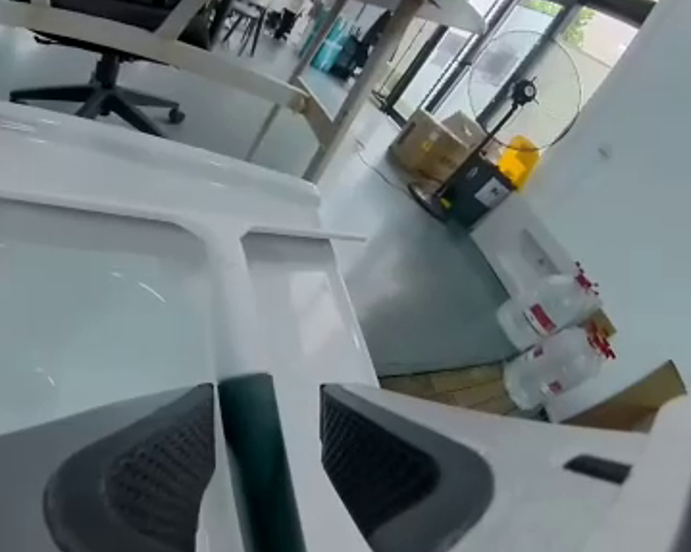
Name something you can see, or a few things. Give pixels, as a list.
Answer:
- dark green handle (276,529)

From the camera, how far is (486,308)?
171.2 centimetres

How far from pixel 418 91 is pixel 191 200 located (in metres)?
4.27

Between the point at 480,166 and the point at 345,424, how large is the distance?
2560mm

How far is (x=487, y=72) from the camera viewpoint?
2776 millimetres

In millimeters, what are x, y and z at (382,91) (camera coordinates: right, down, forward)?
(665, -2723, 3943)

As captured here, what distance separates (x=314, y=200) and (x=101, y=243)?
0.580 feet

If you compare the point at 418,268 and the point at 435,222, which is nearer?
the point at 418,268

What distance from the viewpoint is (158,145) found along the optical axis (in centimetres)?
16.5

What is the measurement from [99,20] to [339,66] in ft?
15.47

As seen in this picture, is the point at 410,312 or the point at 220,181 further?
the point at 410,312

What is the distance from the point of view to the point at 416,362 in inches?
40.32

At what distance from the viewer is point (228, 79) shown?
0.52 meters

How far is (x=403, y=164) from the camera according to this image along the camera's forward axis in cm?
251.9

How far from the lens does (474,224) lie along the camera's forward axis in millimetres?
2474

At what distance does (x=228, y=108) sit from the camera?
1309mm

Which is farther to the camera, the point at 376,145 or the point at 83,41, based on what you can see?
the point at 376,145

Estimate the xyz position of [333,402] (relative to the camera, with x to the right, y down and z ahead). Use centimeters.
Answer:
(-0.3, 4.7, 10.5)
